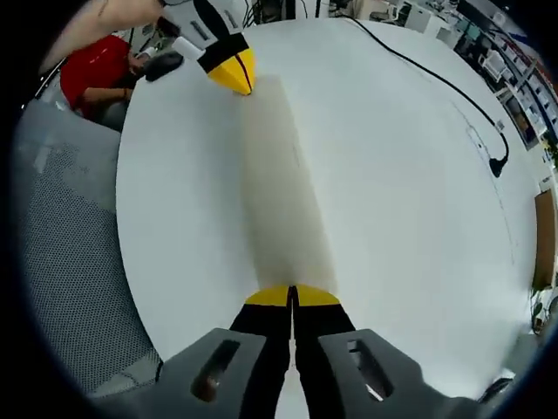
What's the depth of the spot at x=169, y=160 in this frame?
The spot at x=169, y=160 sits about 19.1 centimetres away.
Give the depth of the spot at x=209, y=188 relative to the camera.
Looks like 17.9 centimetres.
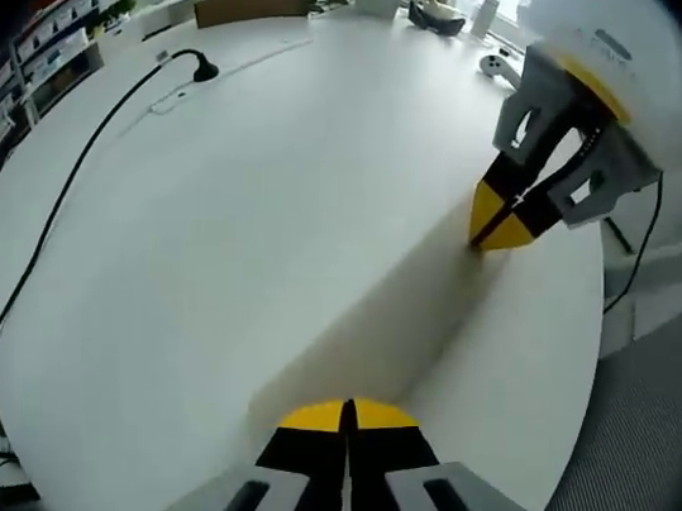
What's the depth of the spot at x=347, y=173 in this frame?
The spot at x=347, y=173 sits about 22.0 centimetres away.
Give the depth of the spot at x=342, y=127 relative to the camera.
Looks like 25.0 centimetres.
